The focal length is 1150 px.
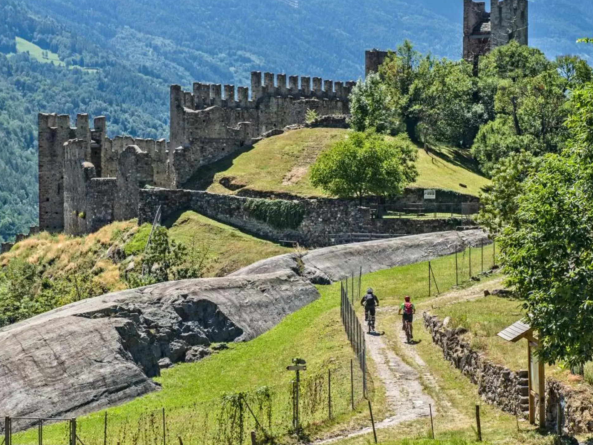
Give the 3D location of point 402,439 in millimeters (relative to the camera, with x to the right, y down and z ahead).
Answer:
(2277, 4667, 24732)

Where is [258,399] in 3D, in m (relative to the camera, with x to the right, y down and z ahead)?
(-0.90, 4.22, 27.49)

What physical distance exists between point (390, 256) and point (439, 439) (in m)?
28.0

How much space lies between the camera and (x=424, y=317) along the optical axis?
3808 cm

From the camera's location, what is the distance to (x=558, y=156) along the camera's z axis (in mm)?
25232

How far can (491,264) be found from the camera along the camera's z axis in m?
49.2

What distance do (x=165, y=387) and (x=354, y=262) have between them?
18342mm

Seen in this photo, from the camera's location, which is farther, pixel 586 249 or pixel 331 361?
pixel 331 361

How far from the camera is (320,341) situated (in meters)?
36.5

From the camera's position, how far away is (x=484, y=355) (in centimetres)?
2910

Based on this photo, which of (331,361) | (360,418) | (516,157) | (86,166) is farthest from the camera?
(86,166)

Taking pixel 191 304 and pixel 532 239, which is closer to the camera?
pixel 532 239

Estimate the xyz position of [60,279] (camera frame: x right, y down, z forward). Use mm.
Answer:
(-12742, 3095, 62363)

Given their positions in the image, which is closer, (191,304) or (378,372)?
(378,372)

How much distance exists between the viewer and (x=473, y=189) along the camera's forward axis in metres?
68.5

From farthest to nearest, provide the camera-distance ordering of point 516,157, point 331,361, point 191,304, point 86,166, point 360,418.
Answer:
point 86,166
point 516,157
point 191,304
point 331,361
point 360,418

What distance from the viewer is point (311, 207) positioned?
2320 inches

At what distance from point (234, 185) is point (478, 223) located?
2264cm

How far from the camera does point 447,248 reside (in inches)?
2107

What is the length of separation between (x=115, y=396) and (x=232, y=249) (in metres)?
25.1

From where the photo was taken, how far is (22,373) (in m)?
31.4

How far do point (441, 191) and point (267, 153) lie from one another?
1406 cm

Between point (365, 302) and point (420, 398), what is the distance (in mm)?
8968
